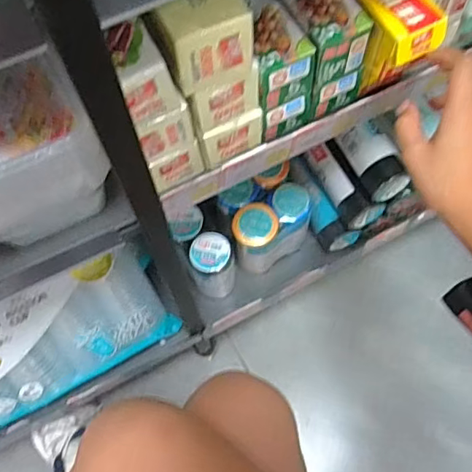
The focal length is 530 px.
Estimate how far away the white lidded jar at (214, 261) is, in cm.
68.2
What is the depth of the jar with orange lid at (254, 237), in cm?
70.2
